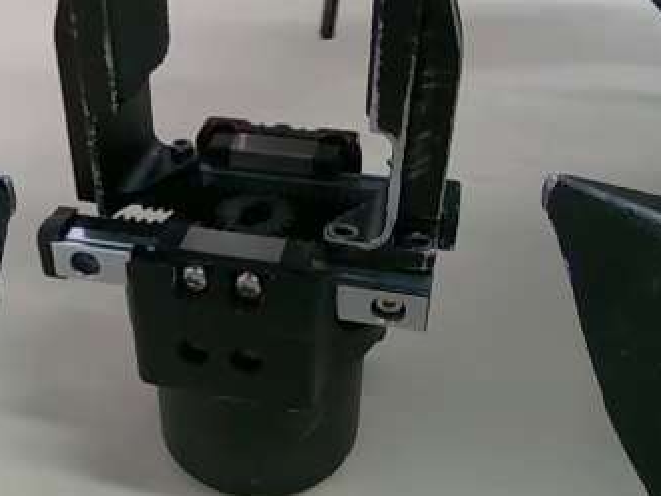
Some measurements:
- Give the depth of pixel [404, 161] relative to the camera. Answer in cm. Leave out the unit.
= 13.8
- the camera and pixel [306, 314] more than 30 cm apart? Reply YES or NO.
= NO
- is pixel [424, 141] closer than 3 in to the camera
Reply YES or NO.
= NO
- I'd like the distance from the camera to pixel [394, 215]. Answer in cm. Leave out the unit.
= 14.2
